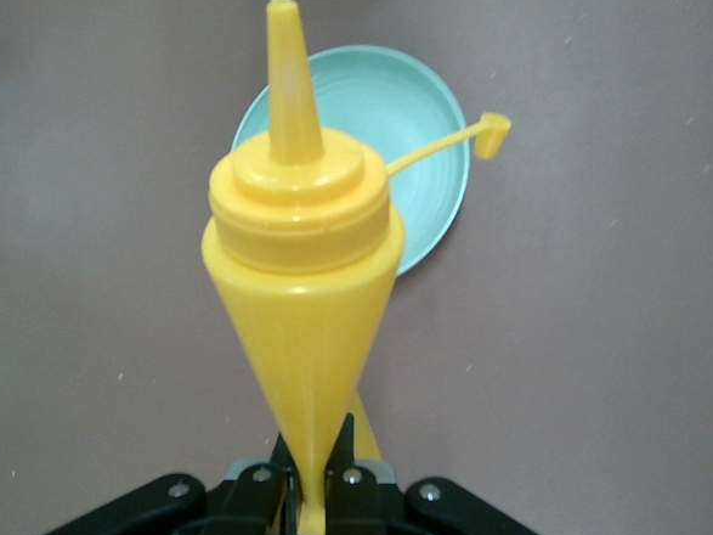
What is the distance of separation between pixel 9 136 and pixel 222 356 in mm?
350

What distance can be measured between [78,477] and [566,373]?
437 millimetres

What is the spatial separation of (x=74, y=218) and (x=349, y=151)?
1.547 feet

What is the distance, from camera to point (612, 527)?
0.319 m

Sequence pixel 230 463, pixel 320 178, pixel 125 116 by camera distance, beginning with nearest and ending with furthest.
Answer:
pixel 320 178
pixel 230 463
pixel 125 116

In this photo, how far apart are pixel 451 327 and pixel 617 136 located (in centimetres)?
18.8

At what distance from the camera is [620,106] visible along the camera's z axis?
1.151ft

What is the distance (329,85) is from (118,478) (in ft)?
1.299

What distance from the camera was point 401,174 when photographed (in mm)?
381

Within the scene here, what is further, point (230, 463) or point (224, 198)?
point (230, 463)

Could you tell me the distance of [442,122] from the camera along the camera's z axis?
368 millimetres

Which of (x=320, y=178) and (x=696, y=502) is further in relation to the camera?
(x=696, y=502)

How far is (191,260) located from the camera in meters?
0.427

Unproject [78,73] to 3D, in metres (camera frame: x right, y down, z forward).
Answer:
(-0.291, -0.203, 0.486)

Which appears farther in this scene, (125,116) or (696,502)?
(125,116)

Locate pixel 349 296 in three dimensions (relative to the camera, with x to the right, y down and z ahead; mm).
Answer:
(-1, 5, 87)

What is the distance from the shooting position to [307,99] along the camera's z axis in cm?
8.0

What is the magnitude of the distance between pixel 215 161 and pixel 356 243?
0.384 m

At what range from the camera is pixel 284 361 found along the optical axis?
0.094 metres

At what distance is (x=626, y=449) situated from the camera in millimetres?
323

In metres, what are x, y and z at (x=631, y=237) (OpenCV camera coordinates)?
(0.198, -0.021, 0.338)

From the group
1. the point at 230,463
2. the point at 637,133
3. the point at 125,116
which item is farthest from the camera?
the point at 125,116

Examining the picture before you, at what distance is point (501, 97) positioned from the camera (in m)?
0.374
